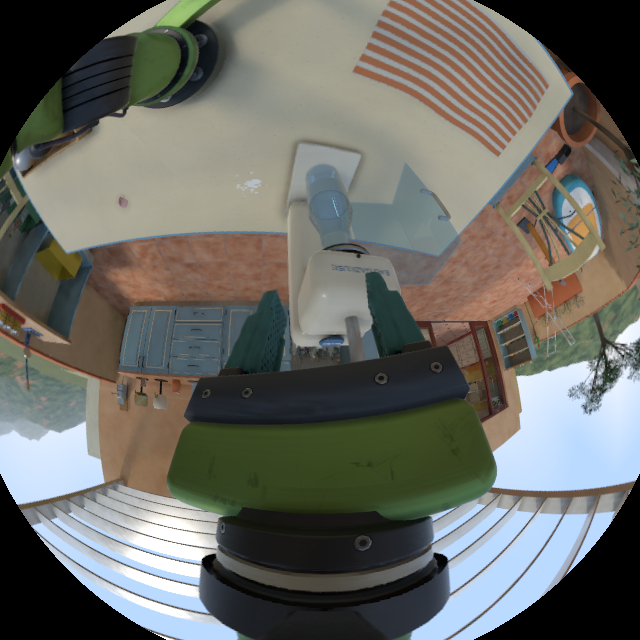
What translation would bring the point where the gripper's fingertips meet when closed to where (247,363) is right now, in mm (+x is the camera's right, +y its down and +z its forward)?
(-36, 36, -61)

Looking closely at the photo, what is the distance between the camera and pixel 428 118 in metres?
0.247

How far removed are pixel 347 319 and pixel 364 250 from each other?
91 millimetres

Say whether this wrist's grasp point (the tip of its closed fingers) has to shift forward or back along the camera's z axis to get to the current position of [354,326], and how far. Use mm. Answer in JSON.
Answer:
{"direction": "forward", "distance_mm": 91}

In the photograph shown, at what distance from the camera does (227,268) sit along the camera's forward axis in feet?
5.791

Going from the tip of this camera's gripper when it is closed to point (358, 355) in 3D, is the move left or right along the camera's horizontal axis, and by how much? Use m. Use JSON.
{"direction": "right", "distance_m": 0.040}

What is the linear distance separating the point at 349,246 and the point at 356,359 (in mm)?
134

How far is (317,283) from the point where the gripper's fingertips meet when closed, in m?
0.064

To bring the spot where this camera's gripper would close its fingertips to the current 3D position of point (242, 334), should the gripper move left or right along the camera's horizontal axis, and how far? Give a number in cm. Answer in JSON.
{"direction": "left", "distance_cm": 4.5}

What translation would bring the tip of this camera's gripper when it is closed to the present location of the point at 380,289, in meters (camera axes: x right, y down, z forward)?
(0.032, -0.001, -0.034)

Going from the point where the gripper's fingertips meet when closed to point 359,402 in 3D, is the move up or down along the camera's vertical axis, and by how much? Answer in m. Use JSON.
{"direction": "down", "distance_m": 0.039}

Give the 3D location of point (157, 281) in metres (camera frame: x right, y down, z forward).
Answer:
(-1.658, -0.393, 1.722)

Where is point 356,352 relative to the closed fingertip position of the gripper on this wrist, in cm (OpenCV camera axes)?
(3.8, 5.2, 7.9)

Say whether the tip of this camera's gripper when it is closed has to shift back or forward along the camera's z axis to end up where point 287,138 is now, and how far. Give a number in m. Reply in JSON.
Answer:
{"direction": "forward", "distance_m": 0.147}

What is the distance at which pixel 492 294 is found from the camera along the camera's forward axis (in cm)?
277.8

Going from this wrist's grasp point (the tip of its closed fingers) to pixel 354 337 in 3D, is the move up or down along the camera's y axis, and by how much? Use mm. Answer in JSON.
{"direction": "down", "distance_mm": 36}

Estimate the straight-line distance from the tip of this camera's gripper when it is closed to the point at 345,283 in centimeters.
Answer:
6.8

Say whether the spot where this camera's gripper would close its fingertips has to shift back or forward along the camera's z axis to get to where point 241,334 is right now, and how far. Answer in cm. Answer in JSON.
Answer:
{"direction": "back", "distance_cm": 4.1}

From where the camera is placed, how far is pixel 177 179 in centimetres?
32.3
